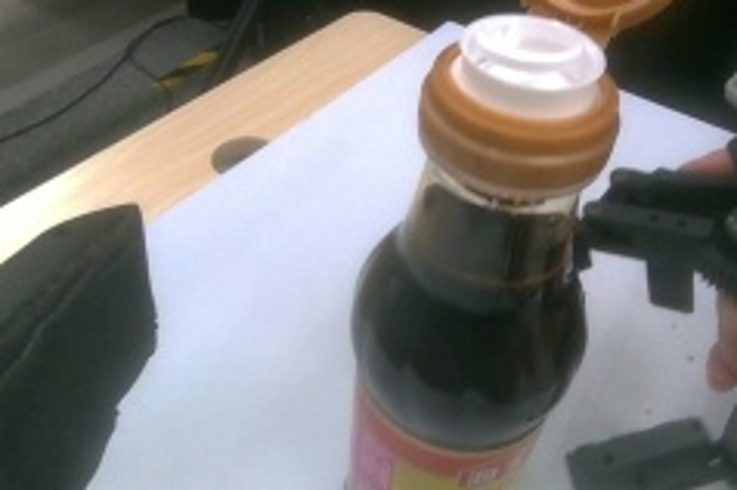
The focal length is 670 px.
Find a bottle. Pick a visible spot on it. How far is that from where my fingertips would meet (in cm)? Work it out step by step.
Where the fingertips would meet: at (441, 234), depth ≈ 11.4 cm
Bottle: at (469, 308), depth ≈ 15.9 cm
Forward = object depth - fingertip depth = 15.9 - 11.4 = 4.5 cm
Right of the fingertips ≈ 1.0 cm
Down from the fingertips ≈ 2.1 cm
Distance = √(forward² + right² + down²) = √(4.5² + 1.0² + 2.1²) = 5.1 cm
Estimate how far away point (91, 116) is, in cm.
156.3
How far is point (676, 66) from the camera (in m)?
0.93
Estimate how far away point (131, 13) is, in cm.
191.1
